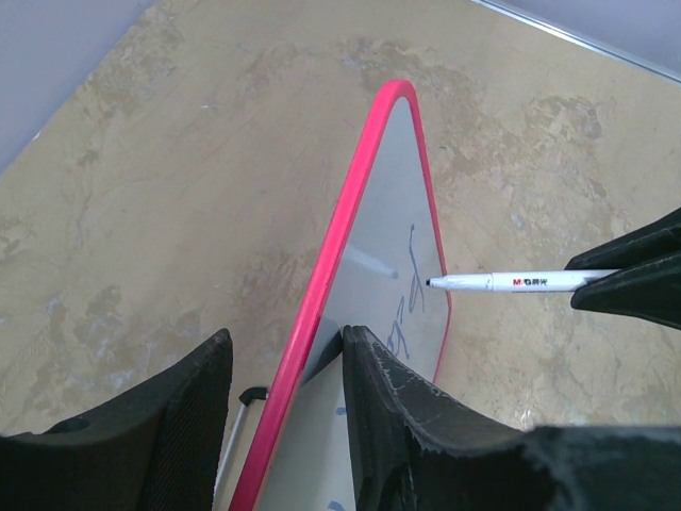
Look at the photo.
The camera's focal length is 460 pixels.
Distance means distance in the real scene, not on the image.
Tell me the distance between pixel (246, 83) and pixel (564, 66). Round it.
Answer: approx. 0.36 m
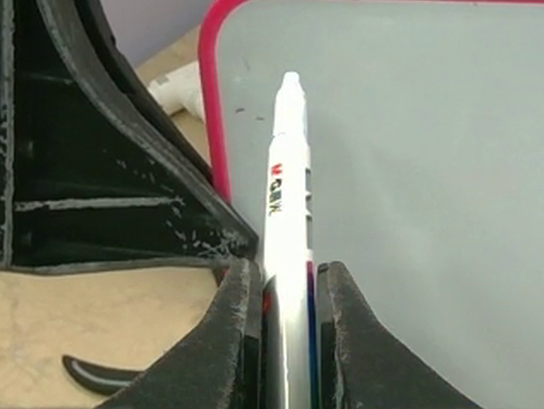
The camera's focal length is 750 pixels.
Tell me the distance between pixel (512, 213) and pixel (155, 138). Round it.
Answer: approx. 0.11 m
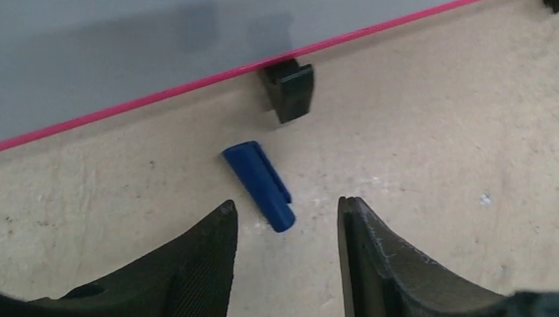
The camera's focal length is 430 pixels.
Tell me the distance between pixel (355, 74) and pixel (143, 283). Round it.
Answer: approx. 0.13 m
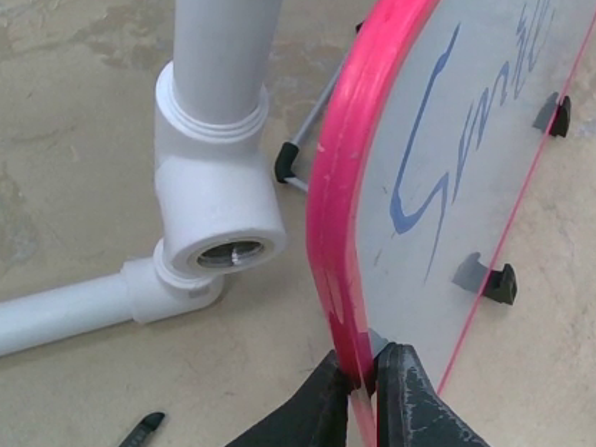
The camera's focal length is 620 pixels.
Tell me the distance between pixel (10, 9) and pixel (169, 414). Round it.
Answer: approx. 0.27 m
